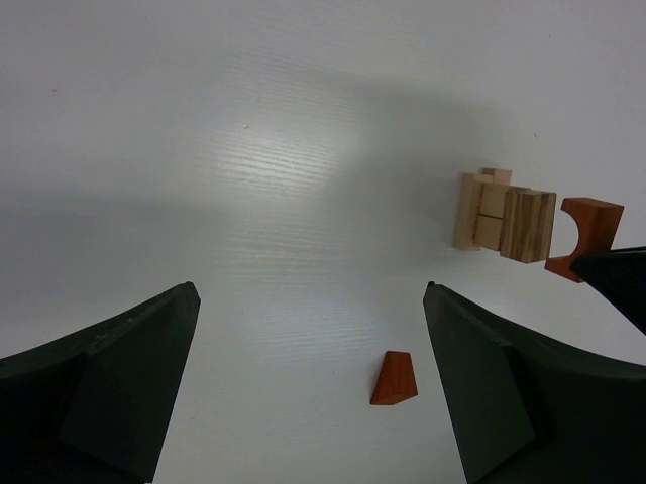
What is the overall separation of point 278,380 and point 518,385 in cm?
29.6

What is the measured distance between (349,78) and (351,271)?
16.1cm

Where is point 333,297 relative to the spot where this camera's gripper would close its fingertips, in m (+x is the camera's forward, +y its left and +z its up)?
(0.201, -0.013, -0.031)

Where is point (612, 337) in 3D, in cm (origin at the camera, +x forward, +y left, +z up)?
(55.4, -40.4, -13.4)

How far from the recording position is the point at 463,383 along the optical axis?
4.18 inches

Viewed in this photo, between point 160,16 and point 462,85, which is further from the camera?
point 462,85

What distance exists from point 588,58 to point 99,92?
467 millimetres

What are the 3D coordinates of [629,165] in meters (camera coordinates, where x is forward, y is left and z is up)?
(0.487, -0.376, 0.095)

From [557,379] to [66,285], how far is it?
11.43 inches

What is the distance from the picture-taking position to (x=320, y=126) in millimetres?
311

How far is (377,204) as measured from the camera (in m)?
0.348

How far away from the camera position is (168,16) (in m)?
0.253

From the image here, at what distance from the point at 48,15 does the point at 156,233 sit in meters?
0.142

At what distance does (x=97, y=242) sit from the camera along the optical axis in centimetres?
26.4

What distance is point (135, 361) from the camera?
0.100 m

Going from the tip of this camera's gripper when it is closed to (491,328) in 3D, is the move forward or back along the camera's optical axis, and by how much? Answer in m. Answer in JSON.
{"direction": "back", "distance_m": 0.054}

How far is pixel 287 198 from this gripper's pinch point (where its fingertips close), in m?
0.174

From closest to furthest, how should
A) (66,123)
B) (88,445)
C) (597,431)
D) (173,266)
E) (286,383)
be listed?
(597,431)
(88,445)
(66,123)
(173,266)
(286,383)

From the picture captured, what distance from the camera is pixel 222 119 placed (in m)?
0.280

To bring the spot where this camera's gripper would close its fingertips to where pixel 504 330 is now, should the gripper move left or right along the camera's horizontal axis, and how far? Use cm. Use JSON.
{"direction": "right", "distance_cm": 4.9}

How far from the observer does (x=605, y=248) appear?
29.4 centimetres

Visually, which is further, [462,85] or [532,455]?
[462,85]

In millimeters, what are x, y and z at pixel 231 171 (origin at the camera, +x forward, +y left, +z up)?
(291, 70, 52)

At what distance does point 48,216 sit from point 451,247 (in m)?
0.335

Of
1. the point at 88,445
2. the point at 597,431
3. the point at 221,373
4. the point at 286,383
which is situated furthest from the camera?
the point at 286,383

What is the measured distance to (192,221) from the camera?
286mm

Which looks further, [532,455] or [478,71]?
[478,71]
